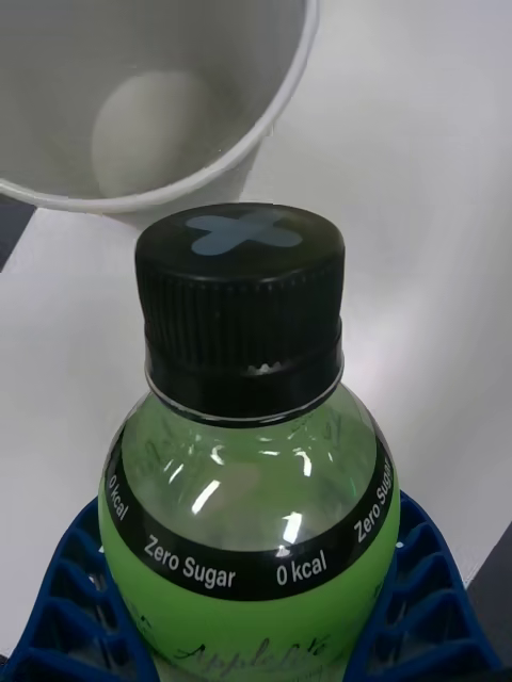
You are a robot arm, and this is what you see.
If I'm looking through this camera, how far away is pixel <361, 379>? Around 0.431 meters.
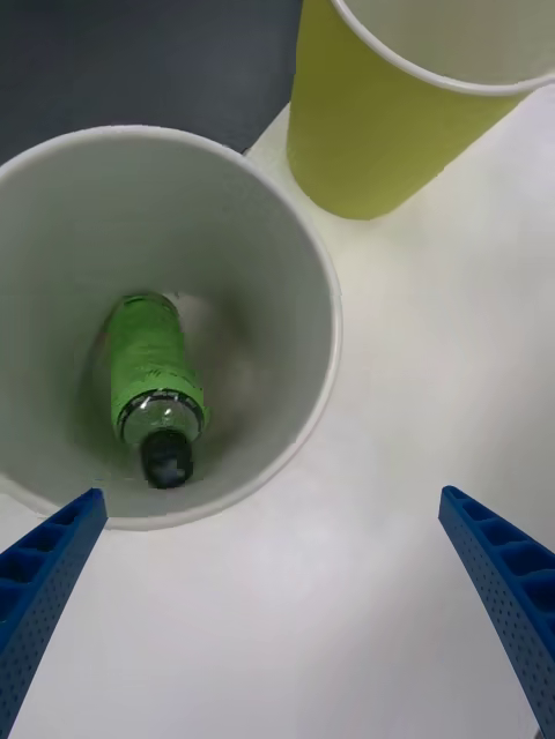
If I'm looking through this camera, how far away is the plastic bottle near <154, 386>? Around 0.296 meters.
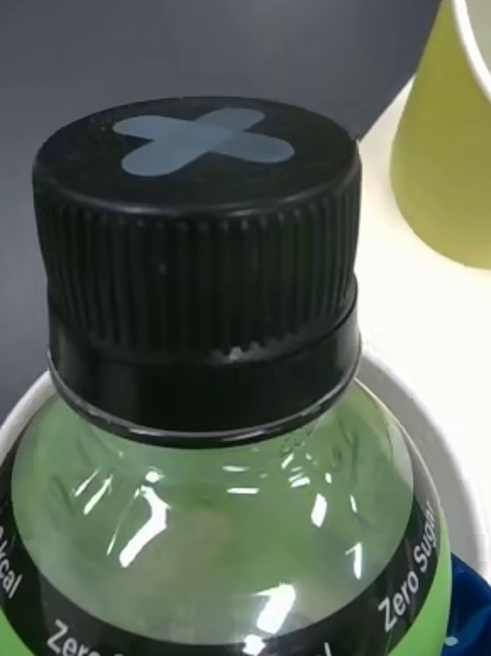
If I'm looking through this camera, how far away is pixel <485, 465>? Around 0.494 meters.
